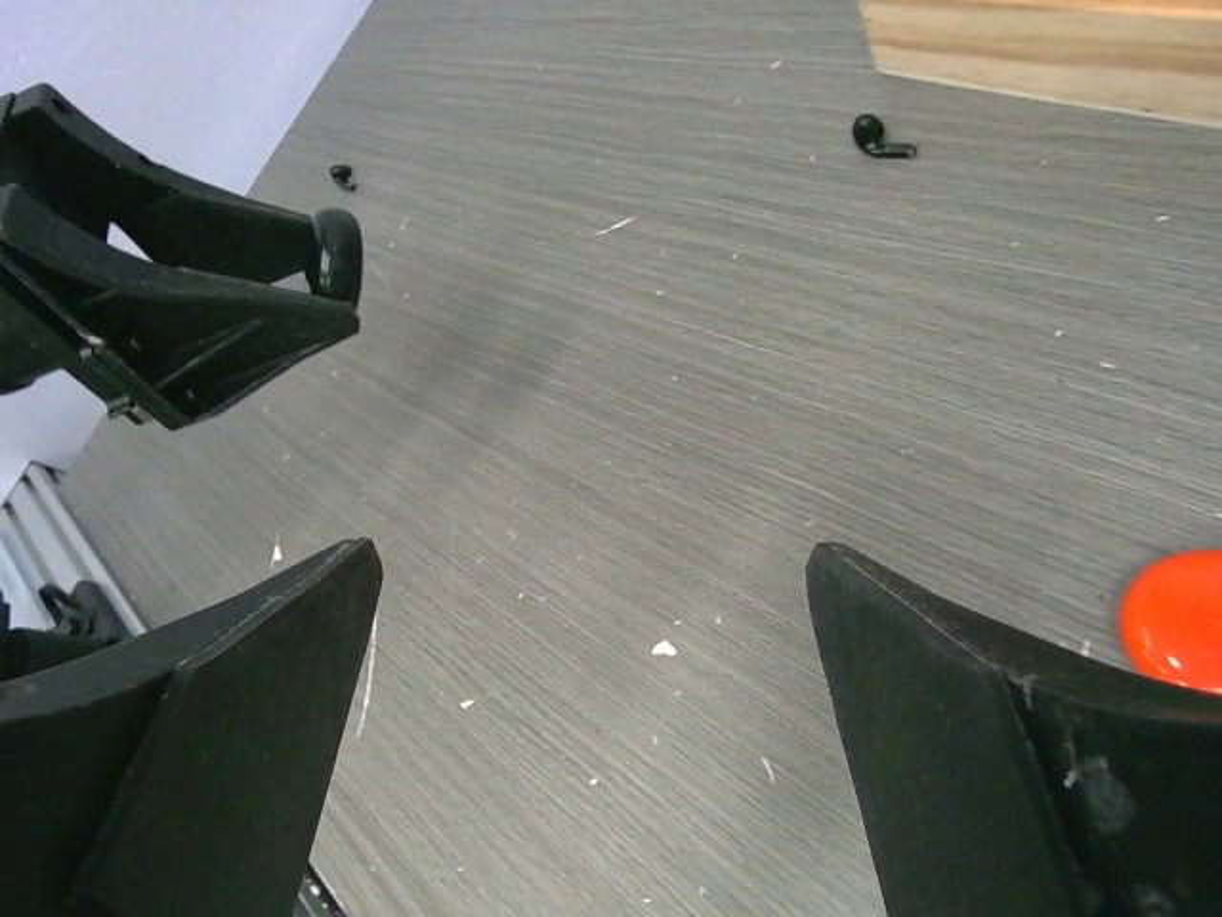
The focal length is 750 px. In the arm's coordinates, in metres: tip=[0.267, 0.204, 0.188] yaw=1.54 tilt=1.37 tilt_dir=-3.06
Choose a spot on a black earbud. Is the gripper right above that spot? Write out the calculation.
Black earbud: at (867, 128)
Going straight down, the gripper lands at: (810, 696)
Error right in the image ≈ 0.065 m
Error up in the image ≈ 0.250 m
Image right, in the arm's axes = (cos(yaw), sin(yaw)) = (cos(1.54), sin(1.54)) = (0.031, 1.000)
Image up, in the arm's axes = (-sin(yaw), cos(yaw)) = (-1.000, 0.031)
Move = error right × image right + error up × image up = 0.065 × (0.031, 1.000) + 0.250 × (-1.000, 0.031) = (-0.248, 0.073) m
New position = tip + move = (0.267, 0.204) + (-0.248, 0.073) = (0.019, 0.277) m
Length of the move = √((-0.248)² + 0.073²) = 0.259 m
Lined up (within 0.02 m)? 0.259 ≥ 0.02, so no
